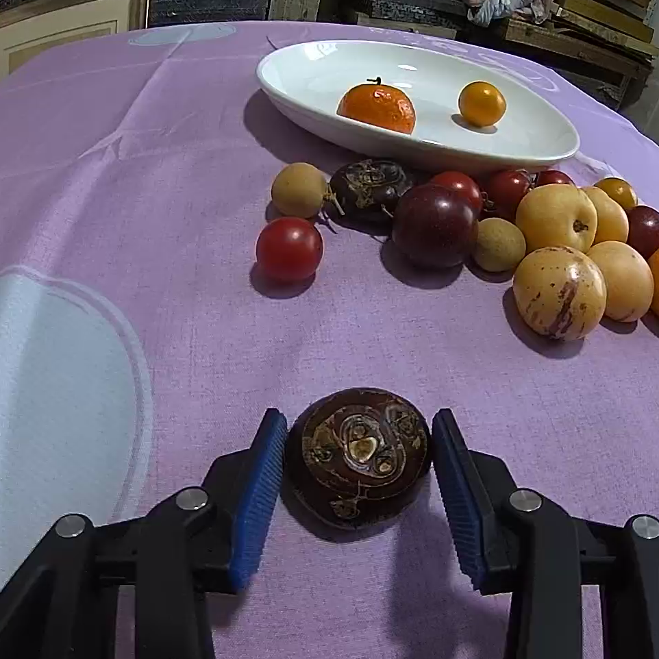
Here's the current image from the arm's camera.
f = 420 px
1. Pick the nearer of the dark fruit at pixel (x=436, y=222) and the white plate at pixel (x=307, y=79).
the dark fruit
2. I'm wondering whether the dark fruit at pixel (x=436, y=222) is less wide than 0.9 inches. Yes or no?
no
3. Range to the purple cloth at pixel (x=55, y=268)? Report lengths in inches. Round it.
roughly 6 inches
